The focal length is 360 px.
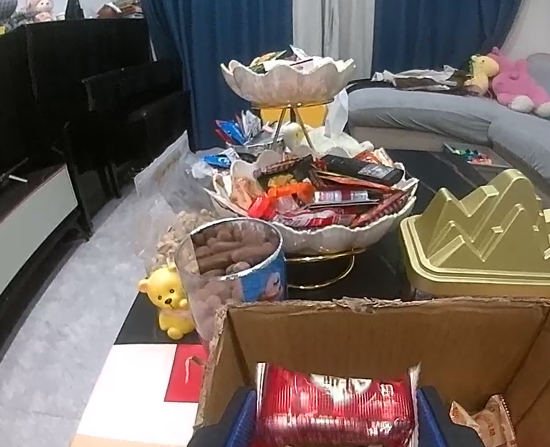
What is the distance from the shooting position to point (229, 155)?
2.265ft

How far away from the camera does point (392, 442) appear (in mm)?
89

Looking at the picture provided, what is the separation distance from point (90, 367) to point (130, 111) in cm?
136.1

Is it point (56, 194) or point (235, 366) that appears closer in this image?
point (235, 366)

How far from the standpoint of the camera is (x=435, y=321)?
0.210 m

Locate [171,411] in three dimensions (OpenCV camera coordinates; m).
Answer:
(-0.112, 0.181, 0.316)

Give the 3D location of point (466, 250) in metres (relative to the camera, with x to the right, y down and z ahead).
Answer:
(0.179, 0.020, 0.304)

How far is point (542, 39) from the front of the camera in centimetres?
198.6

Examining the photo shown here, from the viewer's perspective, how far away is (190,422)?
0.304m

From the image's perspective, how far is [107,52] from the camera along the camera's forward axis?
1910mm

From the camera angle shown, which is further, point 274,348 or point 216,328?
point 274,348

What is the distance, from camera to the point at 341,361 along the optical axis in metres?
0.235

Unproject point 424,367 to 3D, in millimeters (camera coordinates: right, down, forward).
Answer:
(109, 104, 232)

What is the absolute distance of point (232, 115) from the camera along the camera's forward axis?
2.478 meters

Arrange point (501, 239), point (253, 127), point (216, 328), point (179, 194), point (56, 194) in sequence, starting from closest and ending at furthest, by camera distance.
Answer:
point (216, 328) → point (501, 239) → point (179, 194) → point (253, 127) → point (56, 194)

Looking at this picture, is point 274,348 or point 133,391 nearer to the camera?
point 274,348

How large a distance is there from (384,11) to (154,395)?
263.0 centimetres

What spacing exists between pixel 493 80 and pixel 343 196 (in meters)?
2.279

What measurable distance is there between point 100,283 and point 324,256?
1.140 meters

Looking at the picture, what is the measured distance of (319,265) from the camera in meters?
0.499

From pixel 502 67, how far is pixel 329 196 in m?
2.364

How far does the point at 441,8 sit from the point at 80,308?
2.781m

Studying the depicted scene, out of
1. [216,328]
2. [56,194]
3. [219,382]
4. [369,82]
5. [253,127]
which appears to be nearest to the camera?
[219,382]
